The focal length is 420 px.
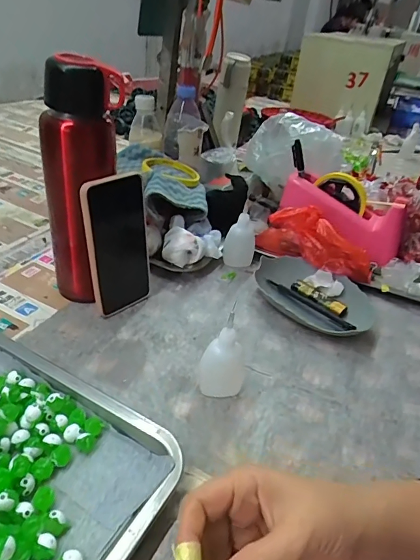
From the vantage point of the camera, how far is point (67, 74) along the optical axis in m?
0.390

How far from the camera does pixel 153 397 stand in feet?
1.348

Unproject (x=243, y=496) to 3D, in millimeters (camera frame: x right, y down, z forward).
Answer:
(19, 123, 236)

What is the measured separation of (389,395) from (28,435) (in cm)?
35.1

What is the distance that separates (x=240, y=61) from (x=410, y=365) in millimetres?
715

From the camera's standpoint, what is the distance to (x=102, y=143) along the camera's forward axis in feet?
1.433

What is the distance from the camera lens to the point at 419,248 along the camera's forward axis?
64.0 centimetres

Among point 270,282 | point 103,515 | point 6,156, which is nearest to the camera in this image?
point 103,515

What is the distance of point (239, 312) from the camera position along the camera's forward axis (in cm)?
53.1

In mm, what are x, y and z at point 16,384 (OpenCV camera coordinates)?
(-181, 98, 389)

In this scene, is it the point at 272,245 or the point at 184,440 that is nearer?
the point at 184,440

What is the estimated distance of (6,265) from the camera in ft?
1.858

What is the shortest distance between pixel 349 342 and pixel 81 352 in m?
0.310

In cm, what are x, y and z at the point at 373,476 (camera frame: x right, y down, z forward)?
(14.2, 17.1, 36.2)

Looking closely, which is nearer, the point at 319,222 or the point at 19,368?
the point at 19,368

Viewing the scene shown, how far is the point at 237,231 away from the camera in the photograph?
0.596 meters

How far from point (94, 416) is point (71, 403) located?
25 millimetres

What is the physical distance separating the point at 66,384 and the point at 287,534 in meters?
0.244

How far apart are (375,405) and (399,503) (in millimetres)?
174

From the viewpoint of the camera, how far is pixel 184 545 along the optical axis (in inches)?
8.31

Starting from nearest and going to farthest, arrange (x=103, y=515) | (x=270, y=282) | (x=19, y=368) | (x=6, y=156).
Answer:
(x=103, y=515), (x=19, y=368), (x=270, y=282), (x=6, y=156)

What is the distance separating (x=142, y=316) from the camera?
1.659ft

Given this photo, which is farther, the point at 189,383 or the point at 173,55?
the point at 173,55
